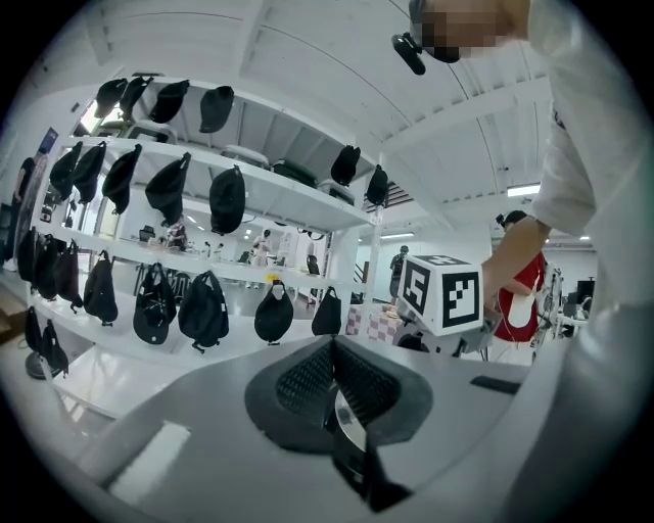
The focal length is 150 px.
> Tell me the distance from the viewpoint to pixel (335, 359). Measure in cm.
9.8 cm.
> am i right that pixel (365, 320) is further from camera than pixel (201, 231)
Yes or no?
No.
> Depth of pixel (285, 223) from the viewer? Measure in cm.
122.8 cm.
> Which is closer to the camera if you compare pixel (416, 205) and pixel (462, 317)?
Pixel (462, 317).
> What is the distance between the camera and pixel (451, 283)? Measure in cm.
12.4 cm.
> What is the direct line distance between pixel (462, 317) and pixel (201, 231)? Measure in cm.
519.0 cm.
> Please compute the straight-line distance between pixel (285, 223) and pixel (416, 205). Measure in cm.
345.5 cm.
